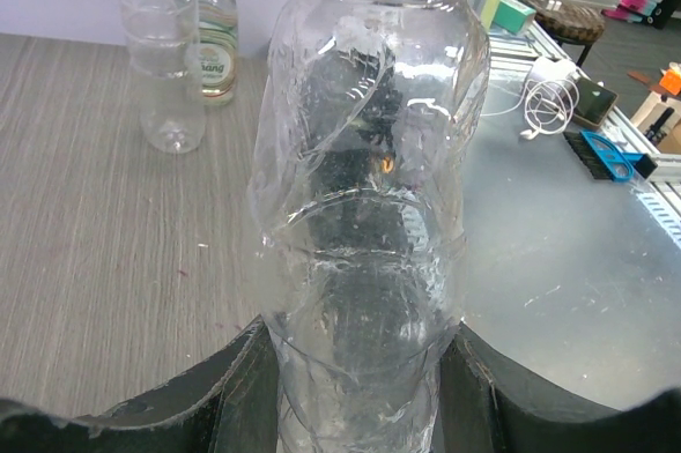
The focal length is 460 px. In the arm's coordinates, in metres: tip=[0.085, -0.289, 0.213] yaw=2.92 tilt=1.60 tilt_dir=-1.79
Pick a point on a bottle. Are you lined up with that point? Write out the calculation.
Bottle: at (378, 80)
Where the gripper would land, going straight down: (360, 323)
Gap right in the picture ≈ -0.009 m (measured parallel to the ground, though from here the point appears right of the landing spot)
Gap up in the picture ≈ 0.013 m
Picture right, in the arm's axes = (cos(yaw), sin(yaw)) = (cos(2.92), sin(2.92)) = (-0.976, 0.220)
Picture up, in the arm's axes = (-sin(yaw), cos(yaw)) = (-0.220, -0.976)
Move = gap right × picture right + gap up × picture up = -0.009 × (-0.976, 0.220) + 0.013 × (-0.220, -0.976) = (0.006, -0.015) m
Goal = tip + move = (0.085, -0.289) + (0.006, -0.015) = (0.091, -0.304) m
Distance to move = √(0.006² + (-0.015)²) = 0.016 m
Lined up (within 0.02 m)? 0.016 < 0.02, so yes
